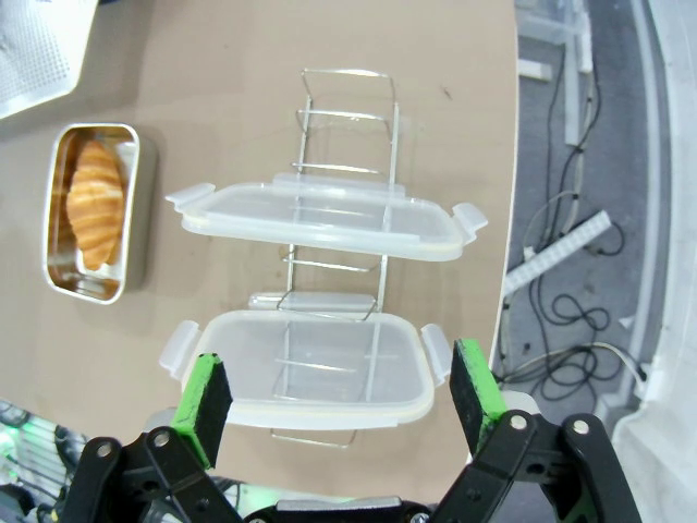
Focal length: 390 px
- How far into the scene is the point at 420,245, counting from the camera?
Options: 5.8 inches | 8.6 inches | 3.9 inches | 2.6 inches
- 8.6 inches
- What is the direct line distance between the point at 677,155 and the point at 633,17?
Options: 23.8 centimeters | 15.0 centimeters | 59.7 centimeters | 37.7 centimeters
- 59.7 centimeters
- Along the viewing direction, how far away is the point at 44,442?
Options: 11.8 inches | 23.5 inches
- 23.5 inches
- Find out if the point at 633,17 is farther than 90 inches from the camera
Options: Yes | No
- No
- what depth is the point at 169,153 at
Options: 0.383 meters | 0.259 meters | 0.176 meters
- 0.383 meters
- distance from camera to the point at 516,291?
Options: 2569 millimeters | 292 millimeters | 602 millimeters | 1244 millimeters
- 1244 millimeters
